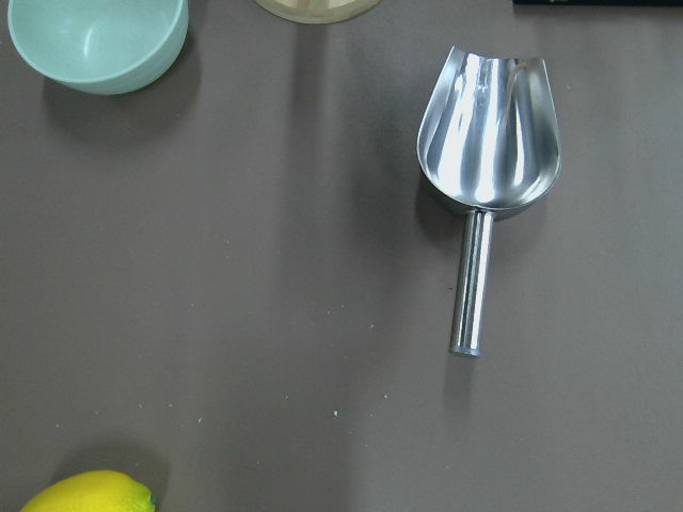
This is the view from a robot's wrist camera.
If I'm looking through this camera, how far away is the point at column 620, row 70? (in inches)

15.1 inches

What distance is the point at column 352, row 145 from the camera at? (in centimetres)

38.7 centimetres

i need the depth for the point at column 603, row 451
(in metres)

0.333 metres

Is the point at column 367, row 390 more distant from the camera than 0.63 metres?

No

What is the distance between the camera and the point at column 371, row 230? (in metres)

0.373 metres

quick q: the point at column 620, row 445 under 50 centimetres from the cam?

Yes

